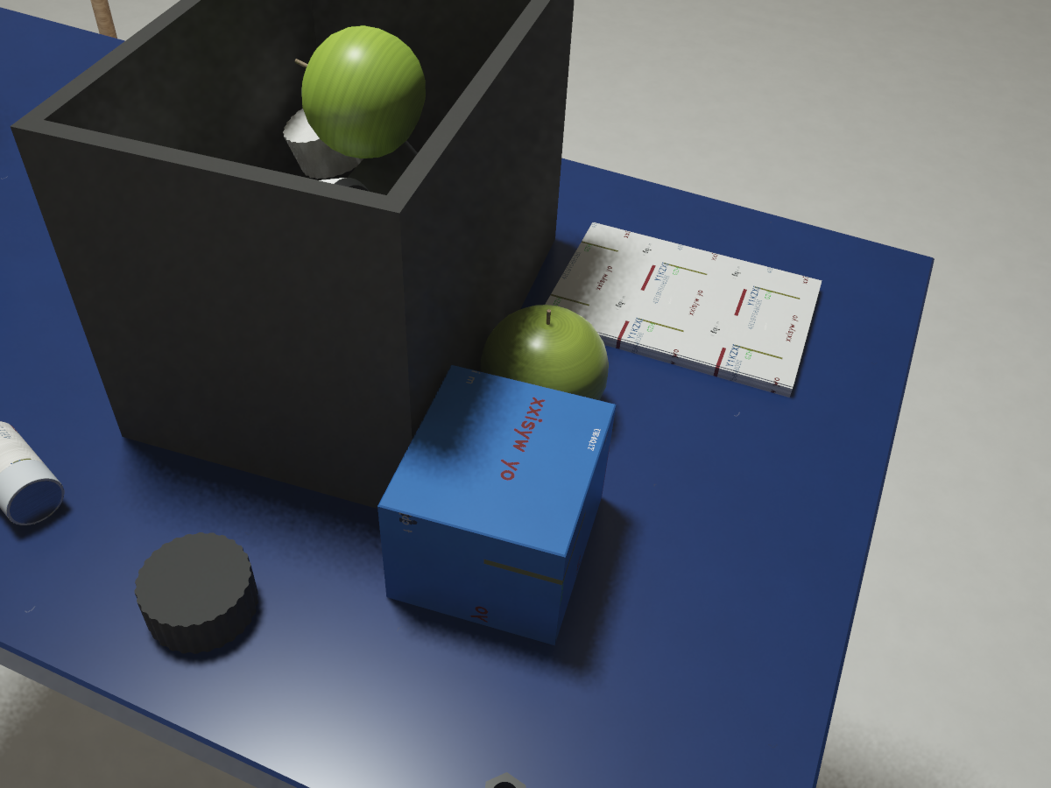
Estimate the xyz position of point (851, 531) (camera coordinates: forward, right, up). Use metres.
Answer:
(0.603, 0.198, -0.083)

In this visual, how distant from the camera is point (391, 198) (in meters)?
0.447

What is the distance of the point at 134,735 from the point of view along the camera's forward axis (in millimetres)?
1419

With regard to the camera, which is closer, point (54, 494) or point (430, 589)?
point (430, 589)

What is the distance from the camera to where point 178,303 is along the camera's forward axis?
1.725 ft

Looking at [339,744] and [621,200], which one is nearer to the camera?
[339,744]

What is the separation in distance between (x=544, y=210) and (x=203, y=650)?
38.7 centimetres

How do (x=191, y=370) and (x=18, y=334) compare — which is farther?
(x=18, y=334)

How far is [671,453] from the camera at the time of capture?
2.104 ft

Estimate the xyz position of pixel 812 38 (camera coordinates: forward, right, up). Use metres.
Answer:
(3.096, 0.894, 1.107)

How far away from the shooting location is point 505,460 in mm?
521

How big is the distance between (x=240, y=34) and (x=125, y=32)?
263.9 centimetres

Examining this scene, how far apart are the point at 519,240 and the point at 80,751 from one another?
3.706 feet

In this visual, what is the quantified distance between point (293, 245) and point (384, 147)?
5.76 inches

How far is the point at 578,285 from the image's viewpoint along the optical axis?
2.438ft

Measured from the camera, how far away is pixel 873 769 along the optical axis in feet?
4.694

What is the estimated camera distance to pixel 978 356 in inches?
81.67

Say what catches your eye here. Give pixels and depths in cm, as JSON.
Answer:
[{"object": "cap", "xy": [197, 592], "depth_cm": 52.1}]
